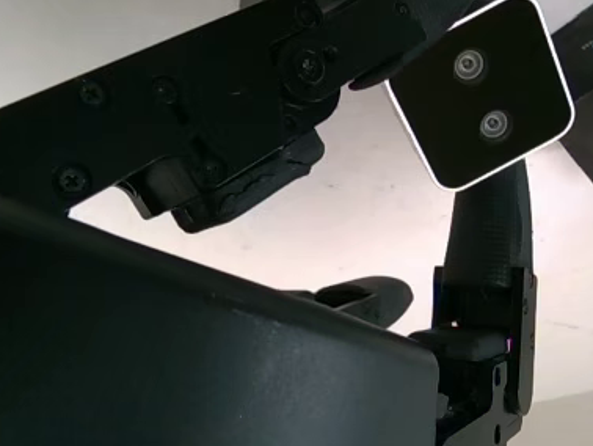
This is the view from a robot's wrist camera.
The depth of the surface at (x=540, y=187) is 0.357 meters.
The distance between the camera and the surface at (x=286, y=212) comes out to 0.328 meters.
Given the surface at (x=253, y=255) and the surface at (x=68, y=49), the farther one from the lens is the surface at (x=253, y=255).
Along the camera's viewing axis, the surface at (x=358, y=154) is 0.303 meters out.
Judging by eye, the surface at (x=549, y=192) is 0.364 meters from the camera.
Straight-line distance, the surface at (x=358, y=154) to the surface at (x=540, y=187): 0.129 meters.
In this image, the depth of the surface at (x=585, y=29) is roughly 0.247 meters.
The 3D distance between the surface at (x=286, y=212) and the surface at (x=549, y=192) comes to 0.166 meters.
